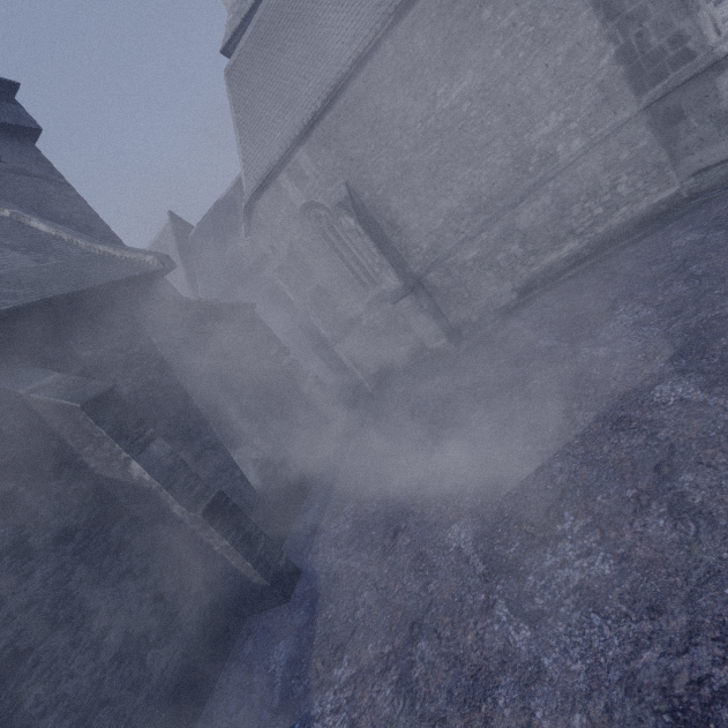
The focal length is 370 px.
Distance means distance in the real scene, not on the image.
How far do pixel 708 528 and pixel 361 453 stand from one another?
7.18m

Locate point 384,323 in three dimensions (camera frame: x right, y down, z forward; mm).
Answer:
(720, -1399, 12728)

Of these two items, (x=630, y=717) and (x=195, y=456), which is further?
(x=195, y=456)

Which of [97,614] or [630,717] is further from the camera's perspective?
[97,614]

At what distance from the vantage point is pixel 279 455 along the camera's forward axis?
9.91 metres

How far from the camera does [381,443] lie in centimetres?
938

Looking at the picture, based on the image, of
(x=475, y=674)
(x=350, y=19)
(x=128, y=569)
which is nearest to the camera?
(x=475, y=674)

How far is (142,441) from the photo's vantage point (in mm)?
6170

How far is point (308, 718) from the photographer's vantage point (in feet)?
14.5

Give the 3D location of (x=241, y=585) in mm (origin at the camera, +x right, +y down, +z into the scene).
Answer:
(-2203, 3991, 6674)

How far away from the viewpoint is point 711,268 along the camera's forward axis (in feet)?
20.2

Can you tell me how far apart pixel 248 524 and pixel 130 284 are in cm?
637

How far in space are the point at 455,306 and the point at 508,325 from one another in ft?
6.76

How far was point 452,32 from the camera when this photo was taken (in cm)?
851

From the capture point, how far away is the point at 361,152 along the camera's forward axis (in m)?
10.4

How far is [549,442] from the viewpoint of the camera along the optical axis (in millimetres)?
5420

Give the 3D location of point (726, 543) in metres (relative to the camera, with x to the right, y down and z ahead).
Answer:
(3.03, 1.50, 3.10)

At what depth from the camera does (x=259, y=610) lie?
271 inches

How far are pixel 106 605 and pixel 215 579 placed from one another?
1.70m

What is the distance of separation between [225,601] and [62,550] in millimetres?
2878

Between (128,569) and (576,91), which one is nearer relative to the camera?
(128,569)

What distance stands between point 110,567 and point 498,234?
11128 mm

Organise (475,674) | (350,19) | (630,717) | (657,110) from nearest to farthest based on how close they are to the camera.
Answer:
(630,717)
(475,674)
(657,110)
(350,19)
